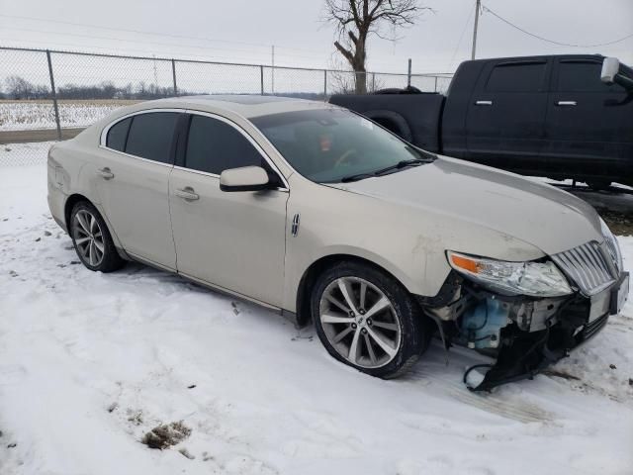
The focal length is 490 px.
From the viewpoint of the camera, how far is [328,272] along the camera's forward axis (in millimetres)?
3021

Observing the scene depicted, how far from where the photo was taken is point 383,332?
2.93m

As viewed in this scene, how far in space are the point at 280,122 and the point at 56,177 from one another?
2.57 meters

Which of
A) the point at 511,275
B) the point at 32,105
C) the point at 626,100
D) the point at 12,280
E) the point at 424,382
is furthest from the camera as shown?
the point at 32,105

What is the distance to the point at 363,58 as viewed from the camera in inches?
757

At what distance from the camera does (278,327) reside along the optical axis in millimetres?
3639

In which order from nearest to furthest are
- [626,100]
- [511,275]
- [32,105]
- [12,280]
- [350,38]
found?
[511,275] → [12,280] → [626,100] → [32,105] → [350,38]

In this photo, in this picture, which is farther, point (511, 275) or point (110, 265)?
point (110, 265)

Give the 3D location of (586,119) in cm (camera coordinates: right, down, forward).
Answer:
(324, -142, 593)

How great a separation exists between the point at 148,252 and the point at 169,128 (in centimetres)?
104

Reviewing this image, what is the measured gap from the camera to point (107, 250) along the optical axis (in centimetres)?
452

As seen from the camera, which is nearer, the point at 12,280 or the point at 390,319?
the point at 390,319

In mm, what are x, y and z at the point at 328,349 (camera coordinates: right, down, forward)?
(79, 719, 3164)

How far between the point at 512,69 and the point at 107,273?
5.52 m

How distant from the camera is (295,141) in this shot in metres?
3.50

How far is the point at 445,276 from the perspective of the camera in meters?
2.58

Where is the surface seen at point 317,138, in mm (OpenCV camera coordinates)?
(11, -726, 3607)

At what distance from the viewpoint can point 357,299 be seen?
2980mm

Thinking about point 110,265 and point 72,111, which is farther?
point 72,111

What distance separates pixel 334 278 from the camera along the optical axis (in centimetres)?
298

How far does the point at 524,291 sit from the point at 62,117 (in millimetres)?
14116

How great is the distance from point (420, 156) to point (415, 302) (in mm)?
1678

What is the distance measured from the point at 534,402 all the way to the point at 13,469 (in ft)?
8.80
